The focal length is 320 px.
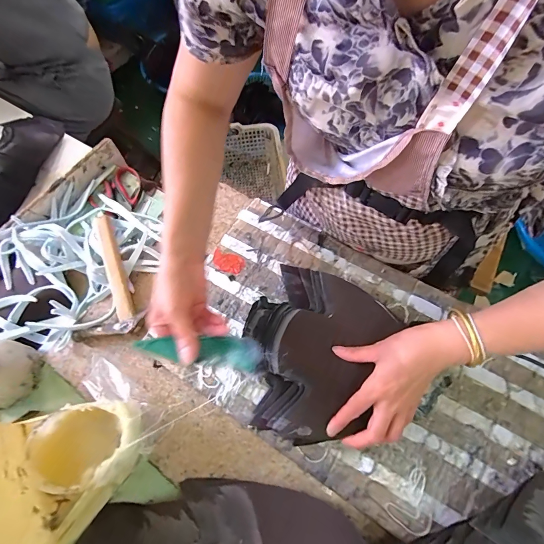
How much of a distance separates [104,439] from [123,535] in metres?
0.108

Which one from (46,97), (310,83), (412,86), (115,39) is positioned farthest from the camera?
(115,39)

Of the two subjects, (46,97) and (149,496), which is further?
(46,97)

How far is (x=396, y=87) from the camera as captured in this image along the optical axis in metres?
0.213

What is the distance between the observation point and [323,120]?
0.871 feet

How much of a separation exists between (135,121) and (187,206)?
1843 mm

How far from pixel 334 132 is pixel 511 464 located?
42.8 centimetres

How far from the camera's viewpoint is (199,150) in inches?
14.41

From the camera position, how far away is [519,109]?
17.7cm

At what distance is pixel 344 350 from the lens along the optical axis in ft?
1.257

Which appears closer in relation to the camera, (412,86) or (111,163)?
(412,86)

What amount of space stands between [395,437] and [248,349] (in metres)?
0.182

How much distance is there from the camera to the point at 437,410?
1.315 feet

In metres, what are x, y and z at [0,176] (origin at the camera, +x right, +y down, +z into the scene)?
(-0.448, -0.157, 0.518)

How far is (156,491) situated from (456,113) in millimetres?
501

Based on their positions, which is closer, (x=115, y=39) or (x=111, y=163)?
(x=111, y=163)

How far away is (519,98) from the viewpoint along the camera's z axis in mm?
176

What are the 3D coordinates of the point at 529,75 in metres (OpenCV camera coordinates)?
(0.141, -0.108, 0.174)

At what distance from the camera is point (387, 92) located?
0.217 m

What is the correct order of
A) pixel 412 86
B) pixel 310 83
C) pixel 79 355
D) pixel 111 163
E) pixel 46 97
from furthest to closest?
1. pixel 46 97
2. pixel 111 163
3. pixel 79 355
4. pixel 310 83
5. pixel 412 86

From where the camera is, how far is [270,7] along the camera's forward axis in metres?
0.218

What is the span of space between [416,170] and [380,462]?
33.5 centimetres

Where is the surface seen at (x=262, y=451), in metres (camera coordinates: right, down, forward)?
(-0.012, 0.226, 0.398)
